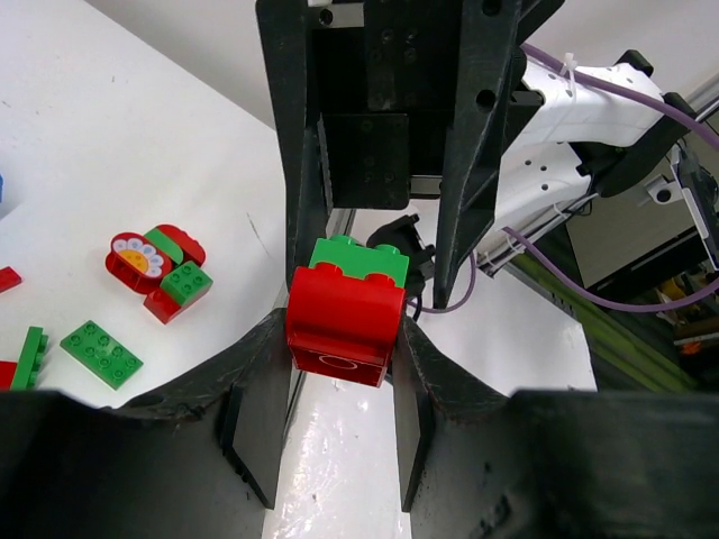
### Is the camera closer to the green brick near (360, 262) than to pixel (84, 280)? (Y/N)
Y

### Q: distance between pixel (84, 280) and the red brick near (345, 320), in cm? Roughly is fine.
40cm

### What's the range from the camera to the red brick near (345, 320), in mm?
127mm

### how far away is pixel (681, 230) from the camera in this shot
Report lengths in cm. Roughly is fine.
306cm

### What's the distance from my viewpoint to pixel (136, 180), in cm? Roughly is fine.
53cm

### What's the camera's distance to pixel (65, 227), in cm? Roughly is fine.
45cm

